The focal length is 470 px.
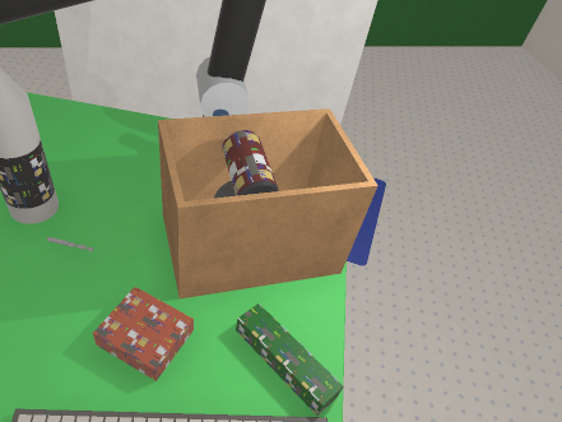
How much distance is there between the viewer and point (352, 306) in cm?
194.5

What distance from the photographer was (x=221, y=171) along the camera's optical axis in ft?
2.804

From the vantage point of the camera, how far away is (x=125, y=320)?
2.259 feet

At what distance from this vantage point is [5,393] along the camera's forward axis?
2.036 ft

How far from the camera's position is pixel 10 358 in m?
0.656

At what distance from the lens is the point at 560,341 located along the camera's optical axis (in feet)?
6.530

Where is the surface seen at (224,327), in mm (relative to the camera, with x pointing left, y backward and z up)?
(92, -752, -190)

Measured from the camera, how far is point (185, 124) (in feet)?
2.487

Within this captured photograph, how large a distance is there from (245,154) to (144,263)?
0.892ft

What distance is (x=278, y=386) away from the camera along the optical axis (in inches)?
27.37

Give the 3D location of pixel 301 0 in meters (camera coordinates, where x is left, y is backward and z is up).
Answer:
(-0.050, -1.252, 0.541)

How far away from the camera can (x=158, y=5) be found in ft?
4.245

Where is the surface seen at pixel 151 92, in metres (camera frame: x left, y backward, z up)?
(0.414, -1.484, 0.375)
